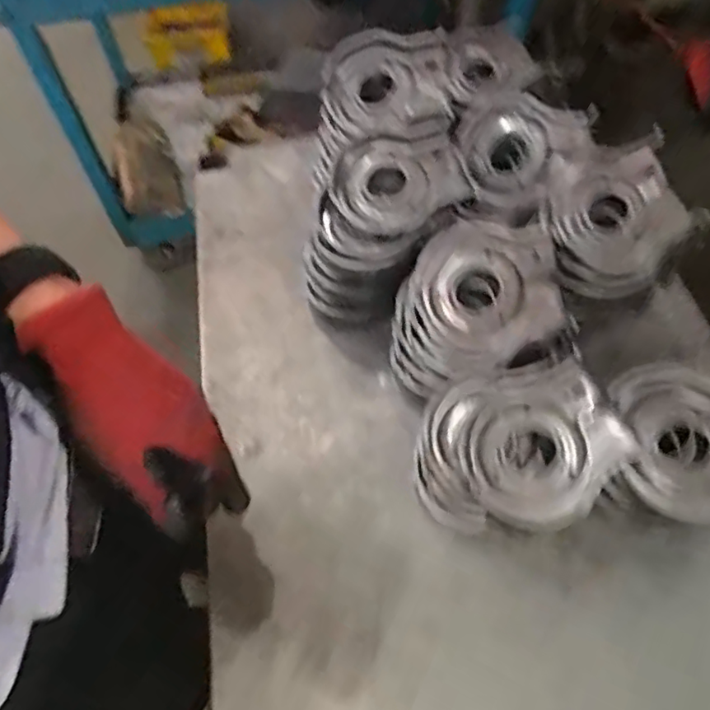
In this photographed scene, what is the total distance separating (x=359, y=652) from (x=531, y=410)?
0.226m

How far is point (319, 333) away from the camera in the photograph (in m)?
0.590

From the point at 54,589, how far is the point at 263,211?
19.06 inches

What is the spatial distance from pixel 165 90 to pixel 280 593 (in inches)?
66.82

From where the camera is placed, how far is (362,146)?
1.854 feet

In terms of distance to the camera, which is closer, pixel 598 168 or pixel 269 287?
pixel 598 168

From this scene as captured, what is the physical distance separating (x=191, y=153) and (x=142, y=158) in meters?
0.138

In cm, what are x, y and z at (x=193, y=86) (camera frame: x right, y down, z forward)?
(-49.0, -81.4, 175.5)

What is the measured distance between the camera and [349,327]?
1.937ft

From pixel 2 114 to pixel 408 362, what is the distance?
1190mm

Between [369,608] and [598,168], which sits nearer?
[369,608]

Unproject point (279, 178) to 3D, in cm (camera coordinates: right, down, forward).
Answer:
(-9.5, -22.2, 72.8)

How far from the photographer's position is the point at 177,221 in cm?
152.7

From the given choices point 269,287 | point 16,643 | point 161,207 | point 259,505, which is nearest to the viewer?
point 16,643

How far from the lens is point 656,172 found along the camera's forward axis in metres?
0.553

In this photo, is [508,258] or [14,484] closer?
[14,484]

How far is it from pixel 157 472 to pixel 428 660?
0.818 feet

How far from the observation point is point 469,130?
630 mm

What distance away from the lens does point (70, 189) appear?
1282 mm

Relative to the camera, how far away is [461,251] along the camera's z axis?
50.3cm

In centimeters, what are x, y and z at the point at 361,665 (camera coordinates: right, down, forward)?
(0.5, 23.2, 43.3)

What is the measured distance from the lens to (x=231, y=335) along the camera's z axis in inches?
23.62

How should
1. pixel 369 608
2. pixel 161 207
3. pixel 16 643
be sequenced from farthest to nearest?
pixel 161 207 → pixel 369 608 → pixel 16 643
